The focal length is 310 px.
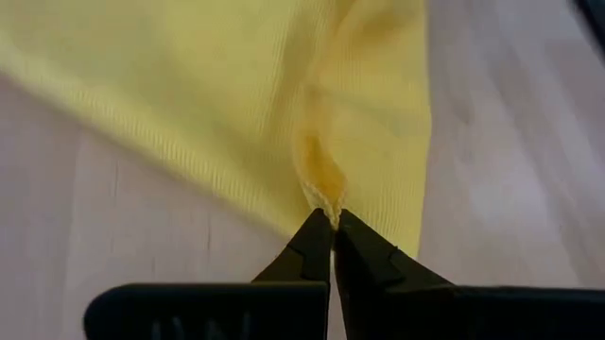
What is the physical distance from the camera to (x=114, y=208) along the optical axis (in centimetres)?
13.4

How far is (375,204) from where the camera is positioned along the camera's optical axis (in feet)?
0.467

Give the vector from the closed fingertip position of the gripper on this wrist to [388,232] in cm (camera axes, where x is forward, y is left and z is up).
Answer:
(3.0, -2.8, -0.8)

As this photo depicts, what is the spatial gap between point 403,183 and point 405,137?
0.026 m

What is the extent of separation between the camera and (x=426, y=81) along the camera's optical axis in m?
0.172

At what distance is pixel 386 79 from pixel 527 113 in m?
0.089

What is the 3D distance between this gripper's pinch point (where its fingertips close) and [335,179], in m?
0.035

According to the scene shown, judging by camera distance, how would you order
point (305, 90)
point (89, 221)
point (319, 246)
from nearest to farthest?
point (319, 246) < point (89, 221) < point (305, 90)

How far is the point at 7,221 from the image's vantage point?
5.03 inches

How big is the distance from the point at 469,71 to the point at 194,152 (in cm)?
16.6

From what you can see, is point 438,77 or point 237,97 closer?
point 237,97

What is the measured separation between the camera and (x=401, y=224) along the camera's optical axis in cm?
14.2

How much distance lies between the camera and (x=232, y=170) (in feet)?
0.463

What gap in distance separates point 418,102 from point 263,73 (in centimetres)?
8.5

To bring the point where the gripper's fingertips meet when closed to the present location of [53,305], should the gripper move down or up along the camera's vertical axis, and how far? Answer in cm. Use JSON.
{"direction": "down", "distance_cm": 3.3}

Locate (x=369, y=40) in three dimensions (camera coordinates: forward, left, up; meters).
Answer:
(0.171, -0.036, 0.075)

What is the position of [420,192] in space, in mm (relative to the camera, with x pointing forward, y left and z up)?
(150, -57, -9)

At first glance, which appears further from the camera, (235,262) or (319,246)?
(235,262)

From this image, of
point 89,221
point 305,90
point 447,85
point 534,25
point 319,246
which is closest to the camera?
point 319,246

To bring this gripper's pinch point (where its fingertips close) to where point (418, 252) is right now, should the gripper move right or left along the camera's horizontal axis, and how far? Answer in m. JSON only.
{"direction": "right", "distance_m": 0.043}

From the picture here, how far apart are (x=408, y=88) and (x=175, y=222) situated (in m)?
0.137

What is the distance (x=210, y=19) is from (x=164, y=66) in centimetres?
3.7

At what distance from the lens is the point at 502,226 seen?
0.153 m

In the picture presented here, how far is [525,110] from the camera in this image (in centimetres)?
18.0

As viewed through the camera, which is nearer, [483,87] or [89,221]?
[89,221]

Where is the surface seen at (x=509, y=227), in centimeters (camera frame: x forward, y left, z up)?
(15.3, -10.3, -2.7)

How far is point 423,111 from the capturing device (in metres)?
0.165
